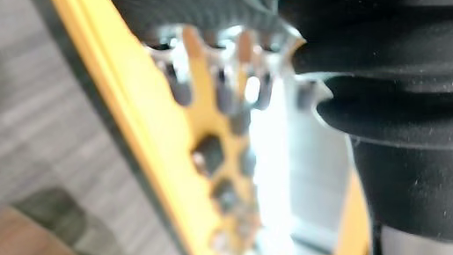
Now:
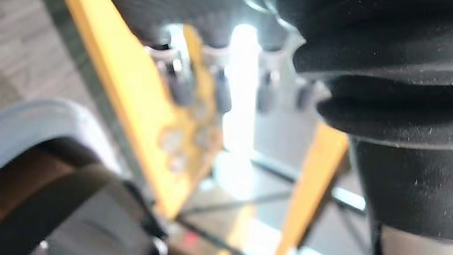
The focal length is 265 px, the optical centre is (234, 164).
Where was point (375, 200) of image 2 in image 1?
on the gripper
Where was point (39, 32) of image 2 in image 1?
[120, 182]
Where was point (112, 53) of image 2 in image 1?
[172, 198]
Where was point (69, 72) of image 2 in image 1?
[138, 200]
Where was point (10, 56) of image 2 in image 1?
[102, 205]
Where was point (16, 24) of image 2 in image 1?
[106, 183]
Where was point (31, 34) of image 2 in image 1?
[115, 186]
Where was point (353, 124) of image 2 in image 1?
on the gripper
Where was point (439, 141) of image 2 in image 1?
on the gripper
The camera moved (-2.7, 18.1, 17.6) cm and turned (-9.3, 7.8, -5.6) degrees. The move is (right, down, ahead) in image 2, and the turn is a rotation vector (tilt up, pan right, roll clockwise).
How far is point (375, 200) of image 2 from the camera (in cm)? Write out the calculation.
In image 1: it moves with the camera, so can't triangulate
Depth by eye ≈ 8.9 cm
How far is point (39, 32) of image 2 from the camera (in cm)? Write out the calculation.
In image 1: (120, 182)
Lens distortion: small
Corrected for the turn = (120, 182) rotated by (9.3, -7.8, 5.6) degrees = (74, 125)
Disparity in y = 125 - 32 = 93 px
Pixels from centre = 125 - 164 = -39 px
Depth = (focal length · move down - pixels from centre · move ahead) / disparity = (265 · 18.1 - (-39) · 17.6) / 93 = (4796.5 - (-686.4)) / 93 = 5482.9 / 93 = 59.0 cm
